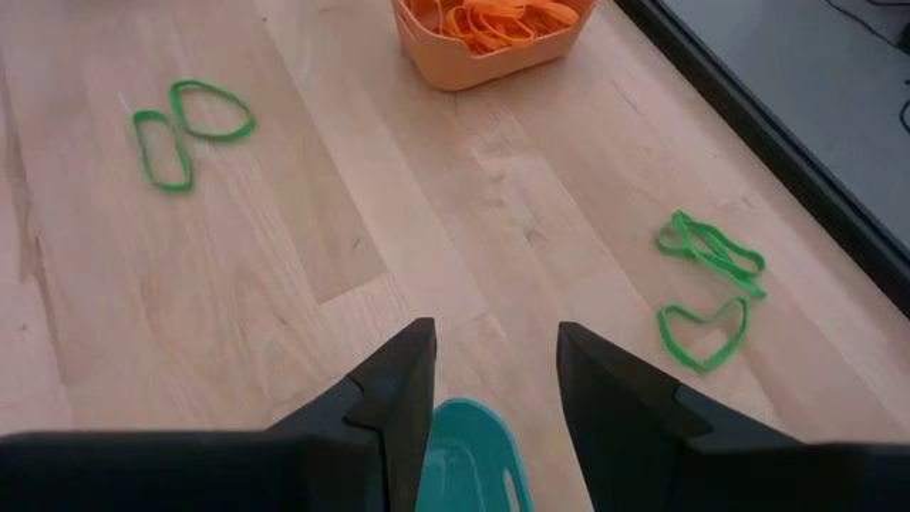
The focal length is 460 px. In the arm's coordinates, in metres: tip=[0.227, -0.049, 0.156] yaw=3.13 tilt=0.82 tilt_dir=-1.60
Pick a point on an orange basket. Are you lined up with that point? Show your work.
Orange basket: pixel (457, 70)
Spot straight below the gripper: (476, 404)
Error right in the image ≈ -0.010 m
Error up in the image ≈ 0.236 m
Image right, in the arm's axes = (cos(yaw), sin(yaw)) = (cos(3.13), sin(3.13)) = (-1.000, 0.012)
Image up, in the arm's axes = (-sin(yaw), cos(yaw)) = (-0.012, -1.000)
Move = error right · image right + error up · image up = -0.010 · (-1.000, 0.012) + 0.236 · (-0.012, -1.000) = (0.007, -0.236) m
Target = tip + move = (0.227, -0.049) + (0.007, -0.236) = (0.234, -0.285) m
Distance to move = √(0.007² + (-0.236)²) = 0.236 m
Lined up (within 0.02 m)? 0.236 ≥ 0.02, so no
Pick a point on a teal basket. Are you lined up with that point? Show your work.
Teal basket: pixel (472, 478)
Spot straight below the gripper: (476, 404)
Error right in the image ≈ 0.001 m
Error up in the image ≈ -0.029 m
Image right, in the arm's axes = (cos(yaw), sin(yaw)) = (cos(3.13), sin(3.13)) = (-1.000, 0.012)
Image up, in the arm's axes = (-sin(yaw), cos(yaw)) = (-0.012, -1.000)
Move = error right · image right + error up · image up = 0.001 · (-1.000, 0.012) + (-0.029) · (-0.012, -1.000) = (-0.001, 0.029) m
Target = tip + move = (0.227, -0.049) + (-0.001, 0.029) = (0.226, -0.020) m
Distance to move = √((-0.001)² + 0.029²) = 0.029 m
Lined up (within 0.02 m)? 0.029 ≥ 0.02, so no
